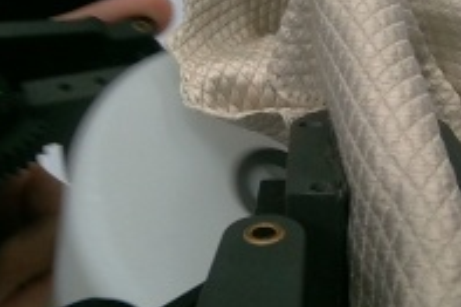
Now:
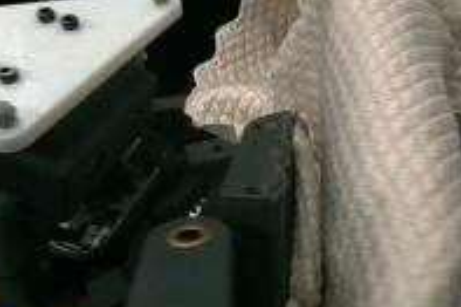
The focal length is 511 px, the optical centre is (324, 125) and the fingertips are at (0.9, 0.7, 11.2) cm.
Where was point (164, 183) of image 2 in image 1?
out of view
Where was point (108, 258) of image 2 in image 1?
out of view
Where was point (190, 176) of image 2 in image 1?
[31, 120]
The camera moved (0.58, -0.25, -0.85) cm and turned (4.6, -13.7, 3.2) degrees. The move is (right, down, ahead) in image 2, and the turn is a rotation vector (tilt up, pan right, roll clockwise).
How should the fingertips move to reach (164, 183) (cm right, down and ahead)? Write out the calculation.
Same point in image 1: out of view, so can't triangulate
Depth: about 16.2 cm
Right of the camera = (x - centre x) * depth / focal length = (164 - 324) * 16.2 / 511 = -5.1 cm
Down from the camera = (y - centre y) * depth / focal length = (183 - 125) * 16.2 / 511 = 1.8 cm
Offset = (right, down, depth) - fingertips = (-5.1, 1.8, 16.2) - (0.9, 0.7, 11.2) = (-6.0, 1.1, 5.0) cm
Between the fingers? no
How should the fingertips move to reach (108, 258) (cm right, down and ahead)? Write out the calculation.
Same point in image 1: out of view, so can't triangulate
Depth: about 14.7 cm
Right of the camera = (x - centre x) * depth / focal length = (108 - 324) * 14.7 / 511 = -6.2 cm
Down from the camera = (y - centre y) * depth / focal length = (258 - 125) * 14.7 / 511 = 3.8 cm
Offset = (right, down, depth) - fingertips = (-6.2, 3.8, 14.7) - (0.9, 0.7, 11.2) = (-7.1, 3.1, 3.5) cm
Between the fingers? no
